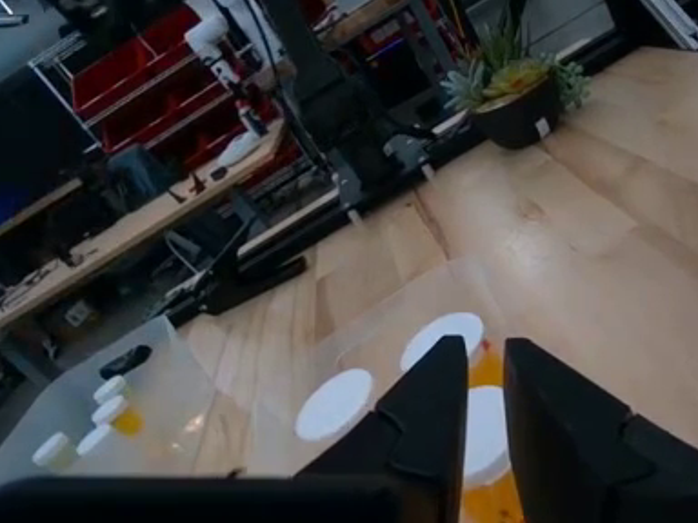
The surface at (437,295) nearer to the lens than the surface at (89,93)?
Yes.
The surface at (15,315) nearer to the lens than the surface at (4,155)?
Yes.
The surface at (395,396) nearer to the lens than the surface at (415,295)?
Yes.
From where this photo was taken, how far away is the surface at (44,247) in meters? No need to be exact.
Approximately 3.9 m.
Estimate, in the real 3D scene, the distance from the surface at (437,295) to the surface at (89,93). (Unit: meters) No need to be exact.
Approximately 3.8 m.
Estimate the true distance between the surface at (44,247) and the surface at (15,315). (Unit: meters) No need to be exact.
Approximately 1.4 m.
